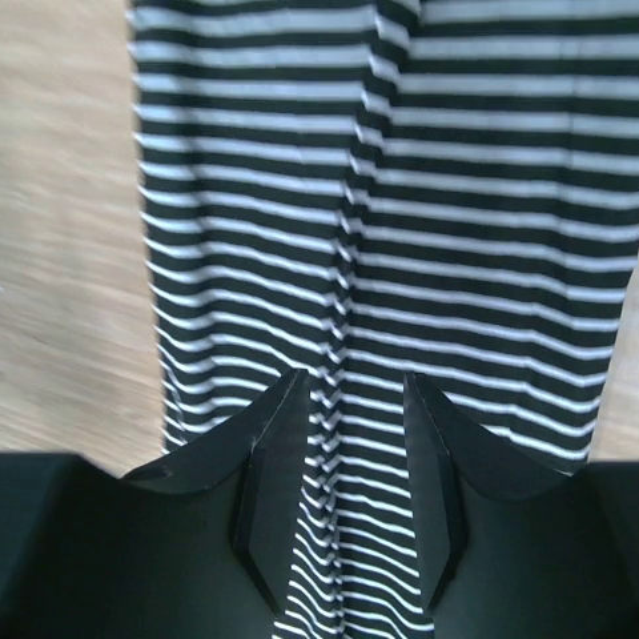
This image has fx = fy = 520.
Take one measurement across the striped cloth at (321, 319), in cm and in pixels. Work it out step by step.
Real size ≈ 16.8 cm
Endpoints: (157, 319), (618, 319)
Size in the image = 618 - 157 = 461 px
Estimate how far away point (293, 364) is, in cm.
20.0
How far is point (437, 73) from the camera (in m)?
0.154
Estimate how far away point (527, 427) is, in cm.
18.3
